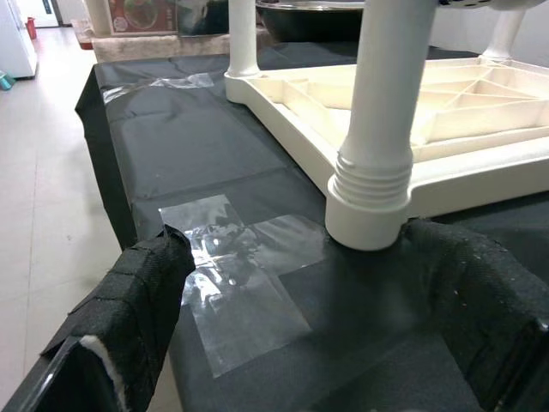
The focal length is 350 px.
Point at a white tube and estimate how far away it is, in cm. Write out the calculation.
Pixel: (509, 21)
Edge pixels: (494, 29), (515, 36)
Span in pixels = √((515 − 494)² + (36 − 29)²) = 22 px
Actual span ≈ 3.6 cm
Depth = focal length × actual span ÷ span in pixels = 350 × 3.6 ÷ 22 = 57.3 cm
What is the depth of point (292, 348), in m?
0.17
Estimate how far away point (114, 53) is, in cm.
99.6
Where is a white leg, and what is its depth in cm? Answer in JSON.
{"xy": [366, 202], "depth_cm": 21.2}
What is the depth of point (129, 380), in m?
0.07
